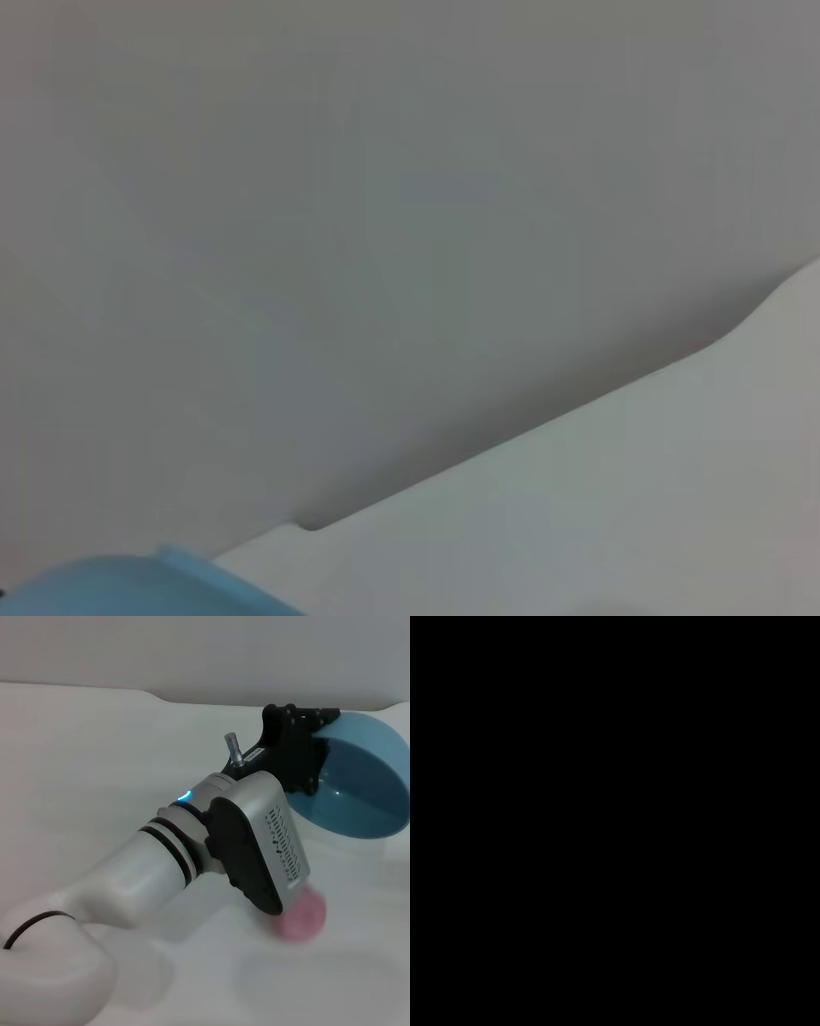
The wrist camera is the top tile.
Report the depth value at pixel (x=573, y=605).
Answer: approximately 42.3 centimetres
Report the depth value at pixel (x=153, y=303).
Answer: approximately 53.5 centimetres
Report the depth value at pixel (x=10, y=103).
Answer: approximately 45.2 centimetres
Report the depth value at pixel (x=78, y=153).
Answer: approximately 46.6 centimetres
